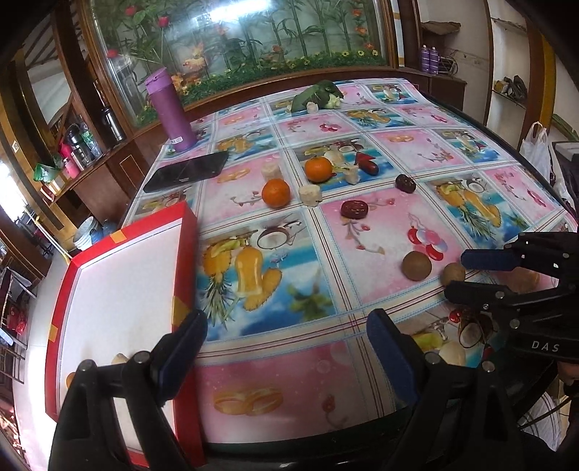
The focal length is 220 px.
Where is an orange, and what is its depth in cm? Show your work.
Pixel: (276, 195)
Endpoints: (266, 183), (287, 204)
Size in pixels = √((287 - 266)² + (204 - 183)²) = 30 px
Physical size ≈ 3.4 cm
Distance = focal length × physical size / size in pixels = 220 × 3.4 / 30 = 24.9 cm
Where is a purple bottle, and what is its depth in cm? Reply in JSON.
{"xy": [161, 90], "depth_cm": 34.1}
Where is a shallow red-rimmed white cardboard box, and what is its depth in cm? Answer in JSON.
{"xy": [125, 291], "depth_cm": 20.7}
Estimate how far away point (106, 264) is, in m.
0.247
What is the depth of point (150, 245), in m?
0.246
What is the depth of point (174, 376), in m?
0.067
